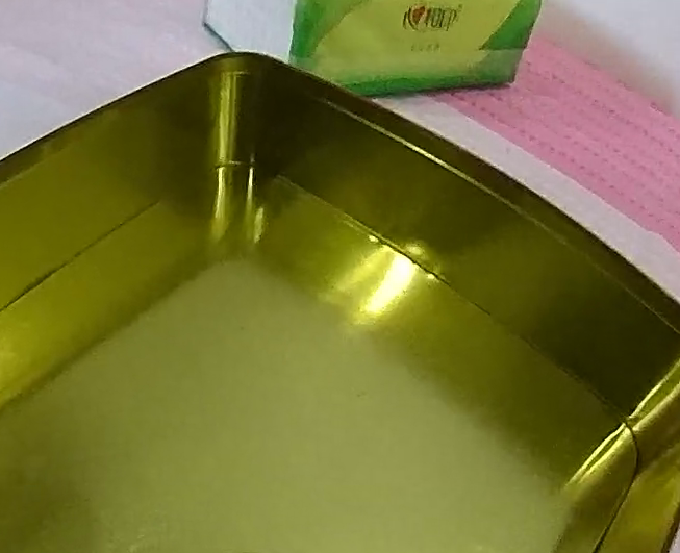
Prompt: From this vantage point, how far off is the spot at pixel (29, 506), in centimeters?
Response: 13.4 centimeters

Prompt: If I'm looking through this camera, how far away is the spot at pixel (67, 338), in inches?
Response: 6.6 inches

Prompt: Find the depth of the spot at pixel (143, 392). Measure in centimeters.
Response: 16.1 centimeters

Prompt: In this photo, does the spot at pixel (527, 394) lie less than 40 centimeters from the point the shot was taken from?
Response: yes

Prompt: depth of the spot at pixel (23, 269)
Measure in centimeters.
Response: 16.8 centimeters

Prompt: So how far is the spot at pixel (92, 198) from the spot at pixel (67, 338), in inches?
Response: 1.7 inches

